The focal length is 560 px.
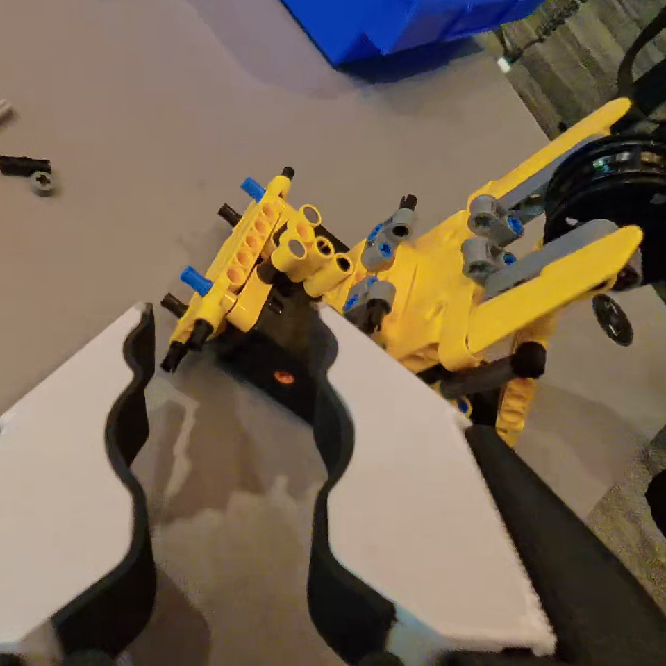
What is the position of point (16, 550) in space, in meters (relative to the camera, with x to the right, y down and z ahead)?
(-0.041, 0.028, 0.064)

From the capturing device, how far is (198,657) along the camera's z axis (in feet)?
0.468

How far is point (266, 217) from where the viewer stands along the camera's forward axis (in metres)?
0.179

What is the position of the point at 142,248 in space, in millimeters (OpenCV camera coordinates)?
(-68, -29, 191)

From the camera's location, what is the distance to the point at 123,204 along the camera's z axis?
0.194 metres

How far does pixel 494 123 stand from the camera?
1.315ft

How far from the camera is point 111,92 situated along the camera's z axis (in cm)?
21.4

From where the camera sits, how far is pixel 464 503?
0.272 ft

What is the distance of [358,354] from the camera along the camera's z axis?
115mm

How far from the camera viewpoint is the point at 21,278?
15.9cm

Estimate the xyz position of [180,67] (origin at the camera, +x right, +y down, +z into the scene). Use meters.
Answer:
(-0.069, -0.116, 0.244)

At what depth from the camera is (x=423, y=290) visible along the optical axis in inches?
7.16
